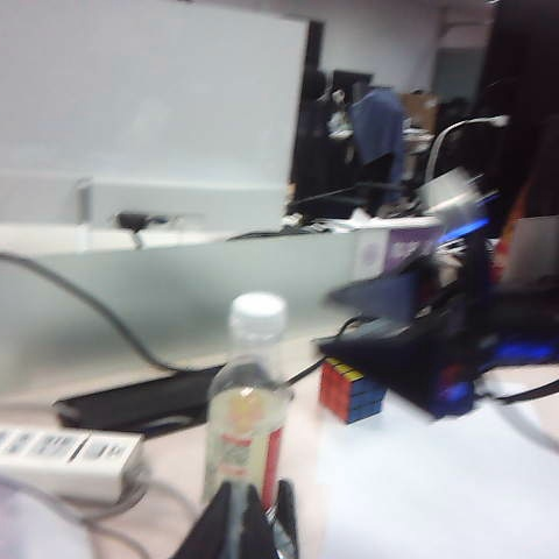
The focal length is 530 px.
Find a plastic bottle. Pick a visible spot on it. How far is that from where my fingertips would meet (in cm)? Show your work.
Where the fingertips would meet: pixel (237, 492), depth ≈ 9.5 cm
Plastic bottle: pixel (249, 395), depth ≈ 39.3 cm
Forward = object depth − fingertip depth = 39.3 − 9.5 = 29.8 cm
Right of the fingertips ≈ -2.0 cm
Down from the fingertips ≈ 4.7 cm
Distance = √(forward² + right² + down²) = √(29.8² + (-2.0)² + 4.7²) = 30.2 cm
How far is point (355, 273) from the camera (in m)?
0.841
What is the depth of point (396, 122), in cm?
364.1
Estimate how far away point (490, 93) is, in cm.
112.2
